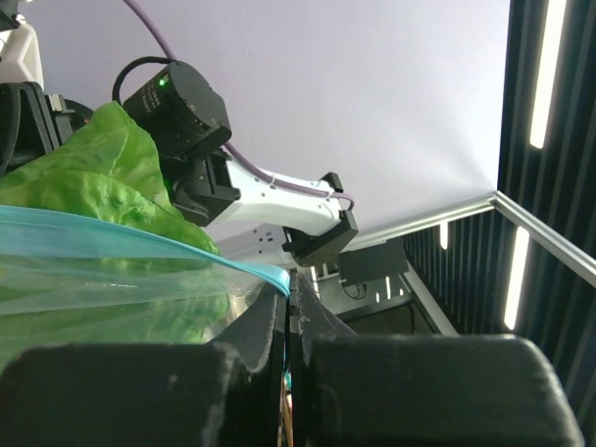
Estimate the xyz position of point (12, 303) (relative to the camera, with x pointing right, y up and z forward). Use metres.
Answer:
(-0.090, -0.025, 0.119)

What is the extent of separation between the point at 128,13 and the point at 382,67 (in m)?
0.491

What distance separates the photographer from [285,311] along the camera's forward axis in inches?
3.97

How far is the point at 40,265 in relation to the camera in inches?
4.78

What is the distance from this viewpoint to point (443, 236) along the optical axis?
391.0cm

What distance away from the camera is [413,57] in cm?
80.3

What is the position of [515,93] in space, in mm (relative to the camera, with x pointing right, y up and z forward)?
(1451, 868, 2562)

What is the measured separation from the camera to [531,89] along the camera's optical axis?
241.2cm

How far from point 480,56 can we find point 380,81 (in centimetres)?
22.6

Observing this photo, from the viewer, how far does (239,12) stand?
70.4 cm

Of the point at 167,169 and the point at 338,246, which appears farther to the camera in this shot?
the point at 338,246

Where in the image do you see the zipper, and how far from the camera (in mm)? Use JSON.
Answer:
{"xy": [130, 238], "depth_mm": 127}

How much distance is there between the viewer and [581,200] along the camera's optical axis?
7.286 feet

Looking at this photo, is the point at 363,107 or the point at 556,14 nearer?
the point at 363,107

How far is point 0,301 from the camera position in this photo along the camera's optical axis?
118 mm

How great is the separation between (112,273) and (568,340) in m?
3.384

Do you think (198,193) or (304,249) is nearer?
(198,193)

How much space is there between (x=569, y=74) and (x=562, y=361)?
6.809 feet
